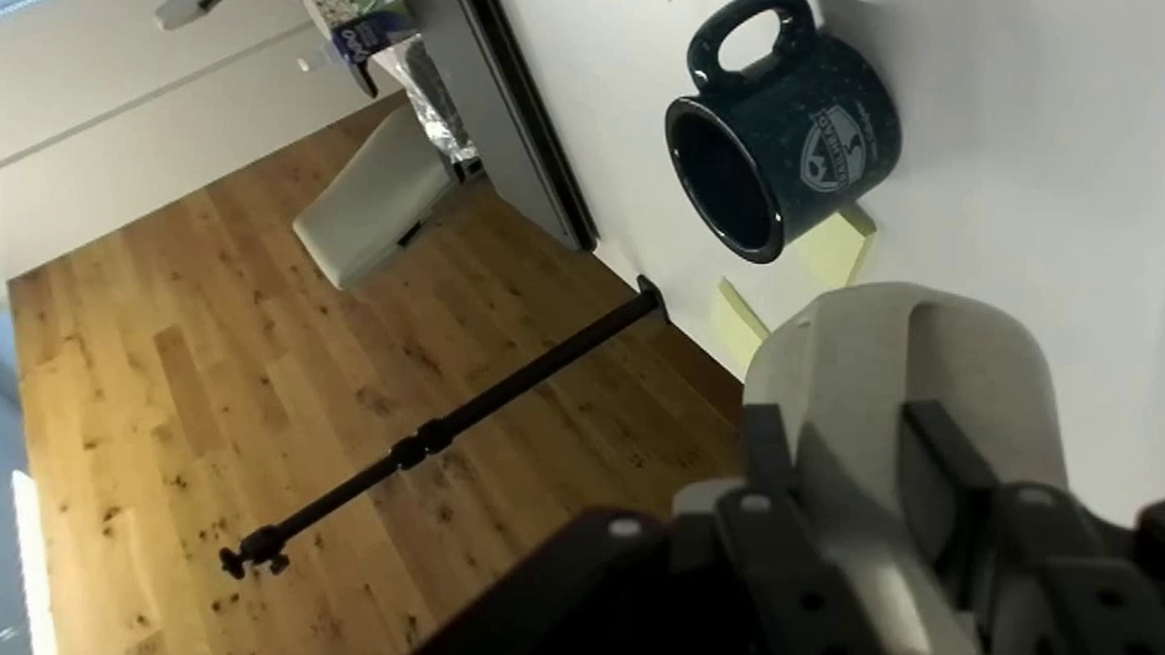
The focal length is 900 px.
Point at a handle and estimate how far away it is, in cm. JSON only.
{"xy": [775, 0], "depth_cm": 47.4}
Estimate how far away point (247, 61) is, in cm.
386.0
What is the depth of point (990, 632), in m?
0.12
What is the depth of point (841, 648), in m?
0.09
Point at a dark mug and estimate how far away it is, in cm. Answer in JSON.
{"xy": [786, 137], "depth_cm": 46.1}
